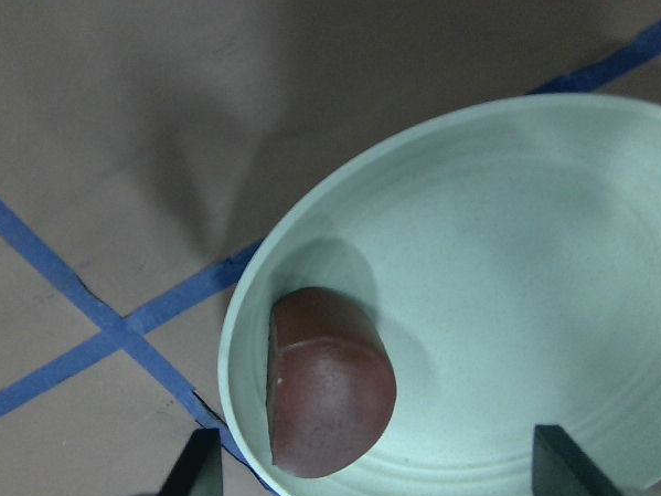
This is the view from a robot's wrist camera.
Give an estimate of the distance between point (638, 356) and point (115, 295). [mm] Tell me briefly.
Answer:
Just about 212 millimeters.
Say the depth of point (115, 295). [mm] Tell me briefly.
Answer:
About 196 millimeters.
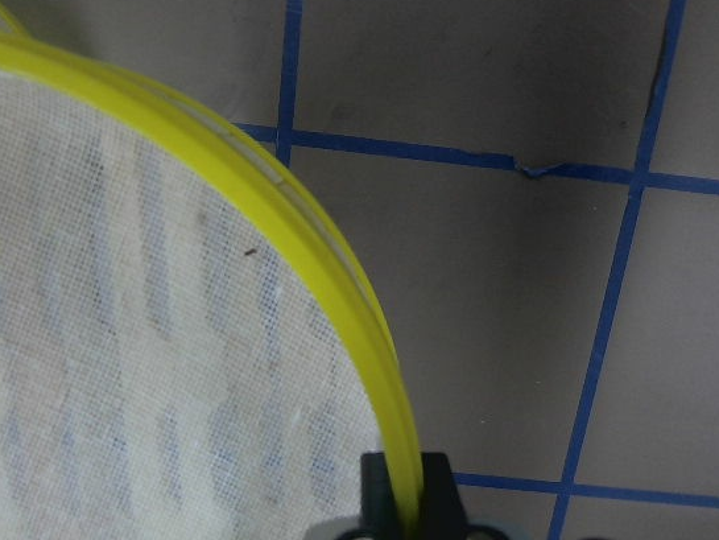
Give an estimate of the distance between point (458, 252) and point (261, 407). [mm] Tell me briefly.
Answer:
Just about 274 millimeters.
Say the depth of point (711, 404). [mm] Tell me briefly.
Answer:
About 450 millimeters.
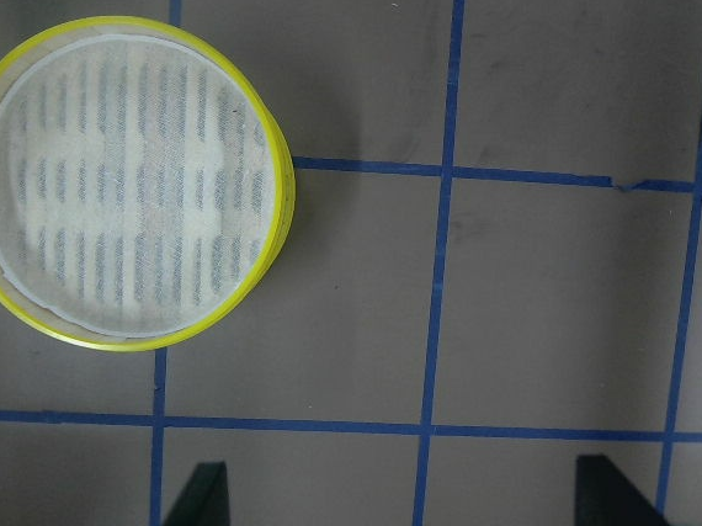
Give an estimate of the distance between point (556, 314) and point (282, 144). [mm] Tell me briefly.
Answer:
Just about 295 millimeters.
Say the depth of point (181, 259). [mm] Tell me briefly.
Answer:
About 419 millimeters.
